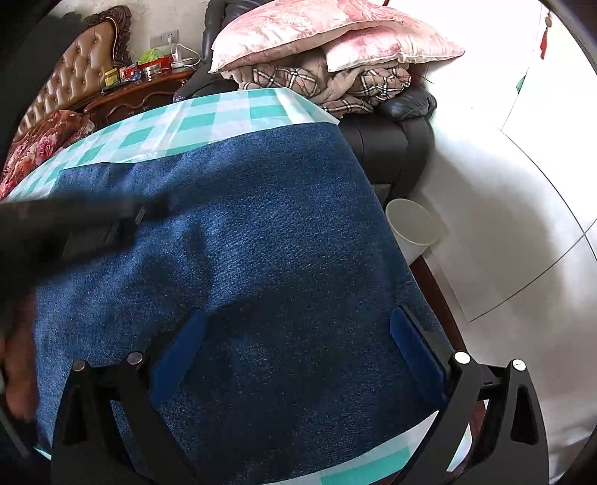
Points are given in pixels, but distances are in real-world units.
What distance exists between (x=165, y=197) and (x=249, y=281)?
0.323 ft

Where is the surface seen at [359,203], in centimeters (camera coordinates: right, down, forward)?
(3.7, -2.7, 13.9)

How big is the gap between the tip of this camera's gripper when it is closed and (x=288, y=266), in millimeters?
28

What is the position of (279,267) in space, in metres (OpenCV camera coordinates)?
(-0.011, 0.011, 0.122)

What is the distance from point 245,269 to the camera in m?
0.121

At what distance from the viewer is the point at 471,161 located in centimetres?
59.5

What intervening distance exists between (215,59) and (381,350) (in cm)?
71.1

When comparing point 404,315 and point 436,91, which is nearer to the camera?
point 404,315

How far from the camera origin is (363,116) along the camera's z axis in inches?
25.93

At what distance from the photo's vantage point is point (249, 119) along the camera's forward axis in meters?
0.299

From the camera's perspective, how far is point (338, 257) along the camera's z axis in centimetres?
12.4

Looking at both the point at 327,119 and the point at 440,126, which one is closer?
the point at 327,119

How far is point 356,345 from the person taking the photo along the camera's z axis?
0.101m

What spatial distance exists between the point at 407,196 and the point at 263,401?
3.179 ft

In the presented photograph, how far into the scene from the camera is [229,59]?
0.428 meters

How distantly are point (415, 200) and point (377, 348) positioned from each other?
995mm

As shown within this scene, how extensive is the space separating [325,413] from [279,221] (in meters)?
0.106

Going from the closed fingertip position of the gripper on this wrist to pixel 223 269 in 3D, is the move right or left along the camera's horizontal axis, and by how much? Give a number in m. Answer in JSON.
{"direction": "left", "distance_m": 0.044}

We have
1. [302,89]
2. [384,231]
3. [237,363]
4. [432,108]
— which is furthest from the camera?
[432,108]

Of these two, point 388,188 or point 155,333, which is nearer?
point 155,333

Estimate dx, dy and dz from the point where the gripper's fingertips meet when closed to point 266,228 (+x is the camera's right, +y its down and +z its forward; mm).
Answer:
(-21, -47, 3)

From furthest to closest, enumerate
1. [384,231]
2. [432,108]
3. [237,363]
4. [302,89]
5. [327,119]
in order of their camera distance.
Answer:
1. [432,108]
2. [302,89]
3. [327,119]
4. [384,231]
5. [237,363]

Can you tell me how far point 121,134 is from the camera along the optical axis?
294 mm

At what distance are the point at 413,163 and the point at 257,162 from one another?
2.589 feet

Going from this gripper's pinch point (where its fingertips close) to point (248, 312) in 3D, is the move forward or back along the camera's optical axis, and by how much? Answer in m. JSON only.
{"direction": "back", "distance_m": 0.019}

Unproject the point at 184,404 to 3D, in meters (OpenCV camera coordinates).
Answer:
(-0.055, 0.074, 0.079)

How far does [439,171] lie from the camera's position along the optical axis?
2.480 ft
